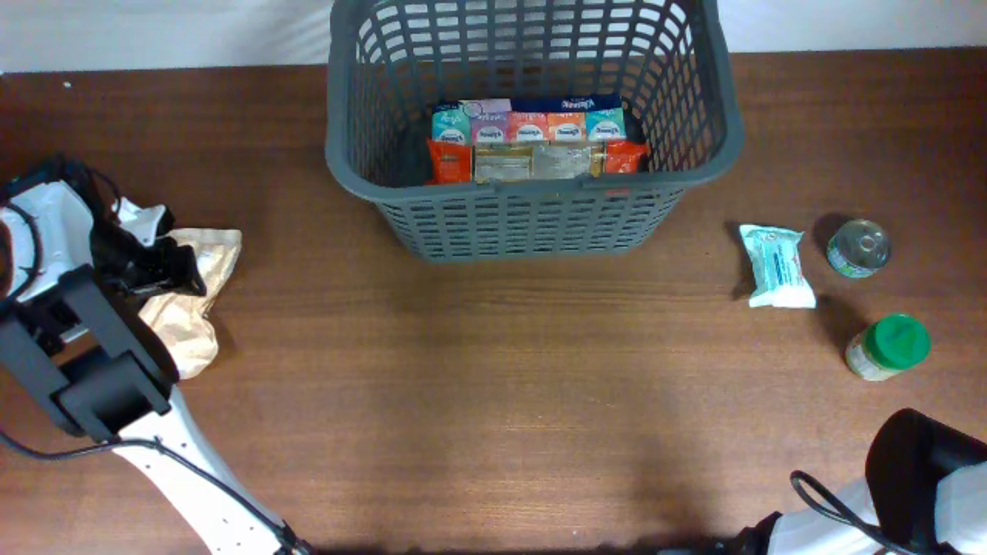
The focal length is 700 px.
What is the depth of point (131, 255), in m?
0.820
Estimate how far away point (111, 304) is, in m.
0.564
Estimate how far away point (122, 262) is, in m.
0.812
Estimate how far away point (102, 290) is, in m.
0.560
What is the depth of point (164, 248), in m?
0.868
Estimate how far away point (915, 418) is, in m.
0.489
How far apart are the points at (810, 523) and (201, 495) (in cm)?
54.7
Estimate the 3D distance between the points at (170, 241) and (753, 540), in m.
0.748
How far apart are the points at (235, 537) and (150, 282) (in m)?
0.352
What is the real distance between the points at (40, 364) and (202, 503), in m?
0.182
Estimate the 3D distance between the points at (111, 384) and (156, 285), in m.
0.297
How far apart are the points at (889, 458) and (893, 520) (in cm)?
5.8
